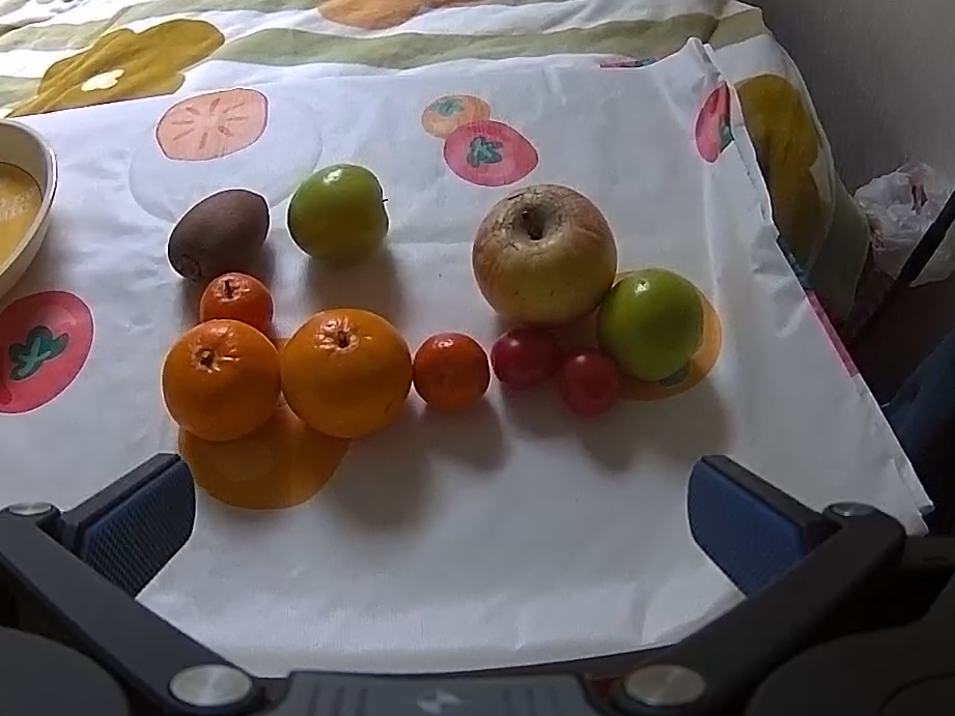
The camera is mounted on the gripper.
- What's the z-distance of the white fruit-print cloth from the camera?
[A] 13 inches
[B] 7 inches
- [A] 13 inches
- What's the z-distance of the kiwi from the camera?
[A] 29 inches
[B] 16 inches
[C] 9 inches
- [B] 16 inches
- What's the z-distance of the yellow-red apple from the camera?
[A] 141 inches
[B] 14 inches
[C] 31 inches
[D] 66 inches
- [B] 14 inches
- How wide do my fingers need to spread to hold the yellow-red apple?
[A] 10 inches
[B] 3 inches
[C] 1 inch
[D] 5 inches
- [B] 3 inches
